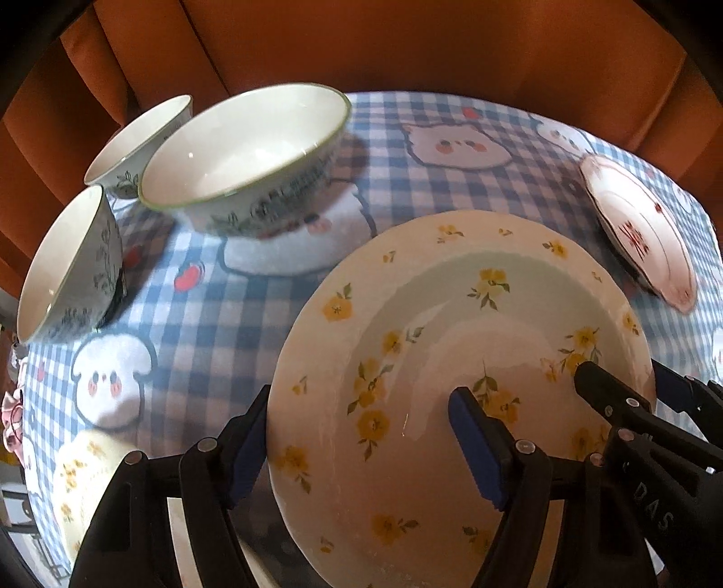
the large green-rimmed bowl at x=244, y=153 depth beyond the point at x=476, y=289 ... 3.3 cm.
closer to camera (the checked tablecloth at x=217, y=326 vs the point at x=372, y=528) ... The point at x=372, y=528.
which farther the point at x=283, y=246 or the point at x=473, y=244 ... The point at x=283, y=246.
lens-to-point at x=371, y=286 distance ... 10.8 cm.
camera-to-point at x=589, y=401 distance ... 9.4 cm.
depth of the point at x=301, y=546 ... 7.2 cm.
